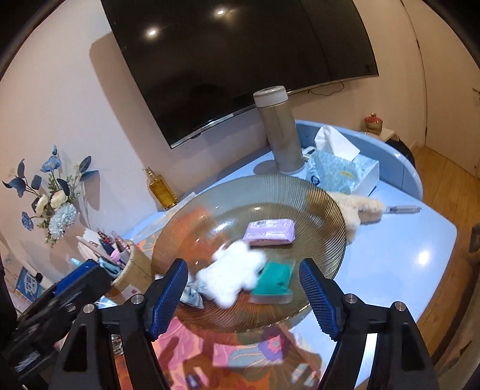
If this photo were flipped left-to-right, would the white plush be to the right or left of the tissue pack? Right.
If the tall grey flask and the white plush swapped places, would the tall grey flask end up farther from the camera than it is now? No.
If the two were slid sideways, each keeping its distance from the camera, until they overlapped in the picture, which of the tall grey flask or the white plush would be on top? The white plush.
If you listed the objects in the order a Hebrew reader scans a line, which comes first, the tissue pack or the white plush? The tissue pack.
